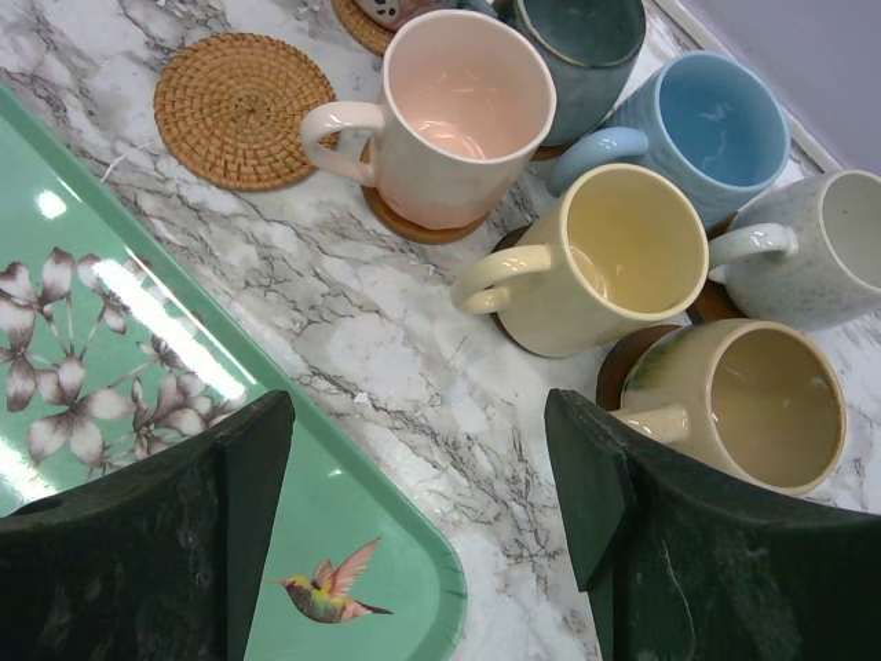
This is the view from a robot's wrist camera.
How far does the tan cup at (741, 393) lie from the point of view of this shot? Answer in a sentence.
It's roughly 12.7 in from the lens.
how far ahead along the gripper direction is the pink mug at (460, 120)
Tell me briefly.
About 8.9 in.
In which direction and by how much should the end effector translate sideways to align with the tan cup at (741, 393)? Tell me briefly.
Something like 7.4 in to the right.
If I wanted my jaws lined up with the pink mug at (460, 120), how far would I slide sideways? Answer in a sentence.
My estimate is 0.8 in to the right.
Given the gripper's current pointing direction, how far ahead of the fingertips is the floral tray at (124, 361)? Answer in a sentence.
It's 3.5 in.
Is the floral tray positioned to the left or right of the gripper in this frame? Tell me briefly.
Left for the floral tray.
